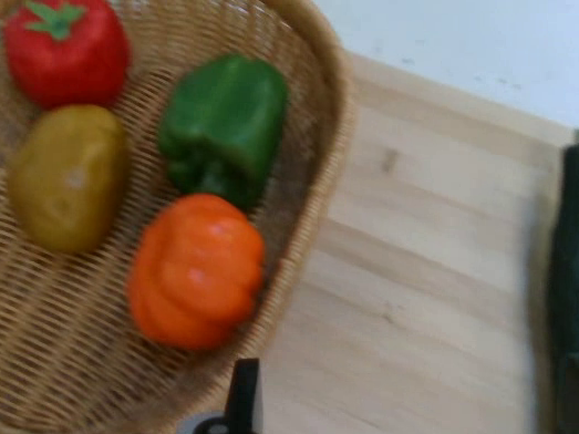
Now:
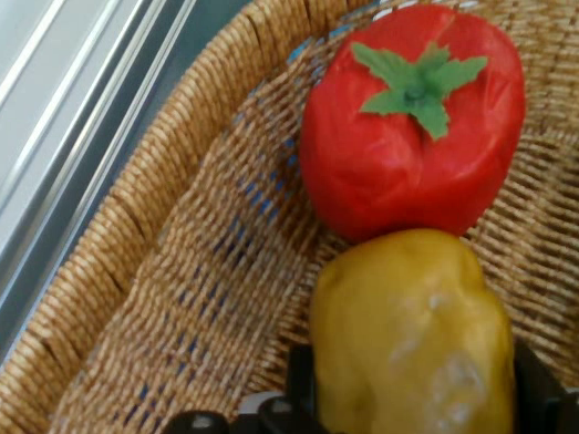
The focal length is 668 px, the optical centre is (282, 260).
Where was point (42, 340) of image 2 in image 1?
out of view
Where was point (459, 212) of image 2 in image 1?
[83, 84]
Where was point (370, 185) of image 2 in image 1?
[31, 65]
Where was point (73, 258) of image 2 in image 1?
out of view
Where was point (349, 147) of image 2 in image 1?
[20, 47]
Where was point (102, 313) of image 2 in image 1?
out of view
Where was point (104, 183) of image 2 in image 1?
out of view
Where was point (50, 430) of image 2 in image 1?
out of view
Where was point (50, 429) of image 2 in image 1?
out of view
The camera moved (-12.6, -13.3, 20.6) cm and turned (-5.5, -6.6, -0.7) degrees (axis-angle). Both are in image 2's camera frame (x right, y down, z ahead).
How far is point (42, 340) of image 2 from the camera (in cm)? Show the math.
In image 1: out of view, so can't triangulate
Depth ≈ 17.6 cm
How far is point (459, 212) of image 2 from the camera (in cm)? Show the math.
In image 1: (83, 84)
Lens distortion: small
With the camera's turn undone = (83, 84) rotated by (5.5, 6.6, 0.7) degrees = (162, 17)
Disparity in x = 162 − 459 = -297 px
Pixels from centre = 162 − 282 = -120 px
Depth = (focal length × move right − pixels from centre × move ahead) ÷ disparity = (668 × (-12.6) − (-120) × 20.6) ÷ (-297) = (-8416.8 − (-2472)) ÷ (-297) = -5944.8 ÷ (-297) = 20.0 cm
